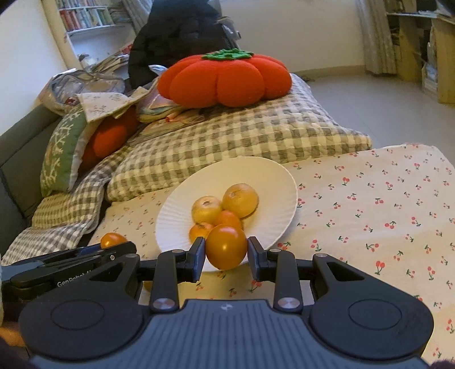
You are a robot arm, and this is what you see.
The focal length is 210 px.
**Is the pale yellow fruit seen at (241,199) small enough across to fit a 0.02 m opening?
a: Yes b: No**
b: No

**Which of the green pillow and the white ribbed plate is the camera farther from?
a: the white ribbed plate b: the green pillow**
b: the green pillow

